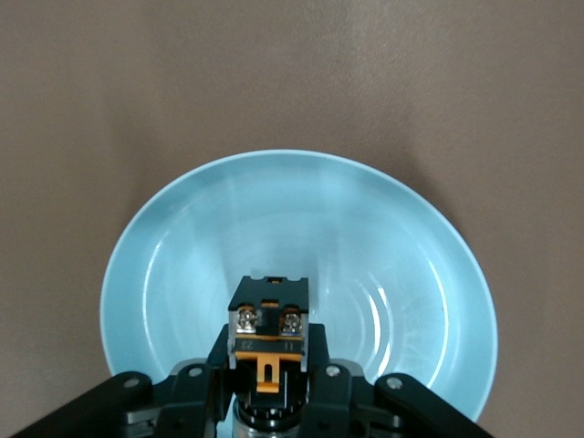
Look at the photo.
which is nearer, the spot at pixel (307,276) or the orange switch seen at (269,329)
orange switch seen at (269,329)
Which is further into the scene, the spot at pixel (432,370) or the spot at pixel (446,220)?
spot at pixel (432,370)
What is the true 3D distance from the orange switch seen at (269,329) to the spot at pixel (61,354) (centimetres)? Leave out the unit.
16.2
